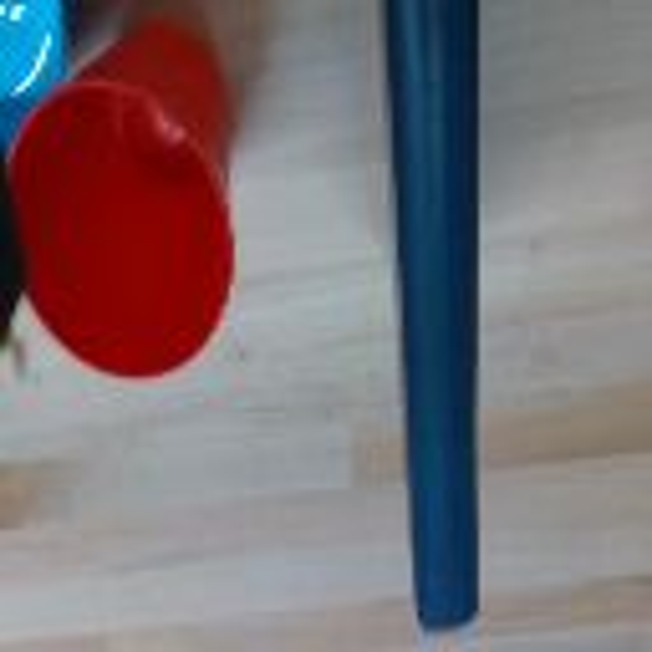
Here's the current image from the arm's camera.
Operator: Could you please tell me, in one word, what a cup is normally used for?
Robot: Drinking
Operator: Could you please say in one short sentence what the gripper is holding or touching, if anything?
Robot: The gripper does not appear to be clearly holding anything in this view.
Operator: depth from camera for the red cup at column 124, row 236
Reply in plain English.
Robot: The distance between the lens and the red cup at column 124, row 236 is 26.0 centimeters.
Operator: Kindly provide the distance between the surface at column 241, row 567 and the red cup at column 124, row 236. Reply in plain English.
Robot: The distance of the surface at column 241, row 567 from the red cup at column 124, row 236 is about 19.1 centimeters.
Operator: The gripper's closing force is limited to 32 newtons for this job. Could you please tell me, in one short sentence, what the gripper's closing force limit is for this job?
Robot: The closing force limit is 32 newtons.
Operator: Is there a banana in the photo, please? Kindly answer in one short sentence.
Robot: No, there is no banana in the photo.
